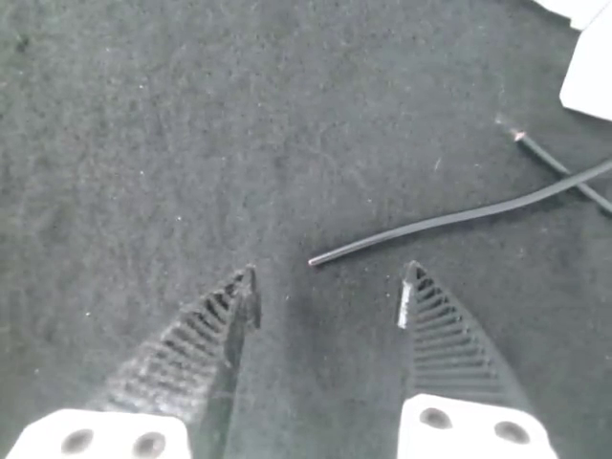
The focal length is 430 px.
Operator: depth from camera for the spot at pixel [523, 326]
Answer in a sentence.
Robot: The z-distance from the camera to the spot at pixel [523, 326] is 0.130 m.
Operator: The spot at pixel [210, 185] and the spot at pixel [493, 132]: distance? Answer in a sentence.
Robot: In the real scene, the spot at pixel [210, 185] and the spot at pixel [493, 132] are separated by 0.088 m, point to point.
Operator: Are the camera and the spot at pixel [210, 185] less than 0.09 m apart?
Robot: No
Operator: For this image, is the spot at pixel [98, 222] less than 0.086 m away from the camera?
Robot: No
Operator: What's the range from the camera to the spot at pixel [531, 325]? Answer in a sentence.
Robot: The camera is separated from the spot at pixel [531, 325] by 0.130 m.
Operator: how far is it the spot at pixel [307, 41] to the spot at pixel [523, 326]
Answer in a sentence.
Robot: The segment joining the spot at pixel [307, 41] and the spot at pixel [523, 326] has a length of 0.109 m.
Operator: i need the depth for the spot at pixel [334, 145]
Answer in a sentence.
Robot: The image puts the spot at pixel [334, 145] at a depth of 0.134 m.
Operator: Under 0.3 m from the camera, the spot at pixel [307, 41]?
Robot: Yes
